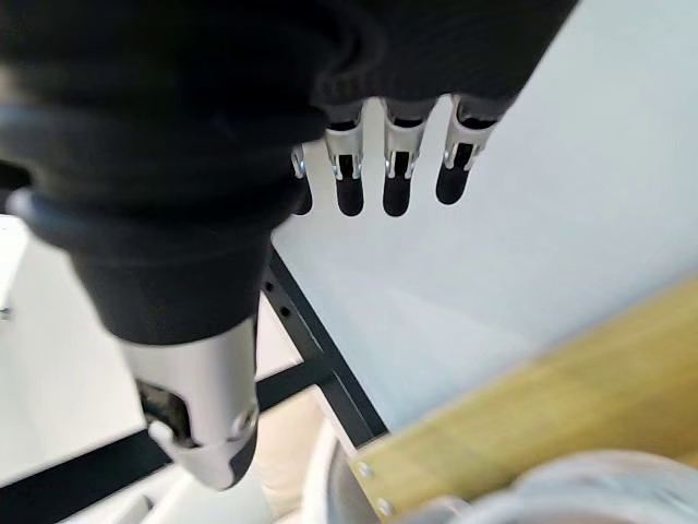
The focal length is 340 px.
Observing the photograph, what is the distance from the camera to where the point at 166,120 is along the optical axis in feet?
0.136

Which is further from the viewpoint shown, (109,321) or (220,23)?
(109,321)

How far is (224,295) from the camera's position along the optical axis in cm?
6.0

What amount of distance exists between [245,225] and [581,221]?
8.25 inches

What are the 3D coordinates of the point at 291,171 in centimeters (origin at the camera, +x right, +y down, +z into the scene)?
(-0.7, -1.9, 6.0)

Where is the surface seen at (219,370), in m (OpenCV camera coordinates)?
(-0.023, 0.019, 0.070)

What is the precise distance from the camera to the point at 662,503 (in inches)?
5.02

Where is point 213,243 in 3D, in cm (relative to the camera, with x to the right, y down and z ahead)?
(-1.8, -0.5, 5.2)

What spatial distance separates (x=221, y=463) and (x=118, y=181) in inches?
2.83

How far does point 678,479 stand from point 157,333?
7.61 inches

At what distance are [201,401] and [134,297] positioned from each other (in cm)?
2.8

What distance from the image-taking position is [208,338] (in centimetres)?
6.4

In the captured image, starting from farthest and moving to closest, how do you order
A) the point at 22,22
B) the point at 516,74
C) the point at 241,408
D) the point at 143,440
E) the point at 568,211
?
the point at 568,211, the point at 143,440, the point at 241,408, the point at 516,74, the point at 22,22

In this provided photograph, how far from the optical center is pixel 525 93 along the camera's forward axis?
204mm

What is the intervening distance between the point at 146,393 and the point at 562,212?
22.1 cm

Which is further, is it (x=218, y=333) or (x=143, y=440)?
(x=143, y=440)

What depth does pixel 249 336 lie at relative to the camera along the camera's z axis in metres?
0.073

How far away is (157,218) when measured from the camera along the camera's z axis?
0.157ft

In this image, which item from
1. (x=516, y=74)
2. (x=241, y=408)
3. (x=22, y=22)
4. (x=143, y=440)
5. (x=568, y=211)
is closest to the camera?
(x=22, y=22)

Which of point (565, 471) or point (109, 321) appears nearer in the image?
point (109, 321)

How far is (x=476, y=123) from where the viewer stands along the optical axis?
0.106 metres

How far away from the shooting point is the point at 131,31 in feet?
0.121
